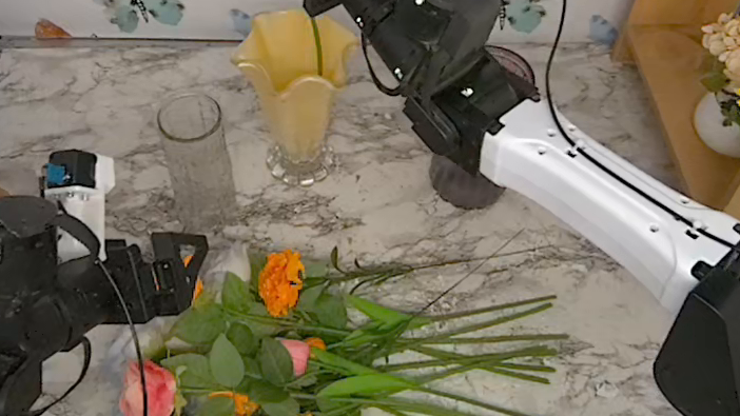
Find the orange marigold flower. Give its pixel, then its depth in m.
(281, 275), 0.880 m
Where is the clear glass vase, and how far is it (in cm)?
(191, 123), 95.5 cm
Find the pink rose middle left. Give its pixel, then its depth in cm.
(152, 392), 76.8 cm
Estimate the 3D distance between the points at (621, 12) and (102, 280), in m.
0.867
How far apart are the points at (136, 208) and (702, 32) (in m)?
0.733
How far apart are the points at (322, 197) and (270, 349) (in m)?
0.267
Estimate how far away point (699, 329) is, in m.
0.489
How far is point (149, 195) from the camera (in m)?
1.058
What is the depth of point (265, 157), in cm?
109.0
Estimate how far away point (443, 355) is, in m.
0.915
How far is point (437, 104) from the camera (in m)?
0.620
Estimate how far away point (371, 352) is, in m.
0.871
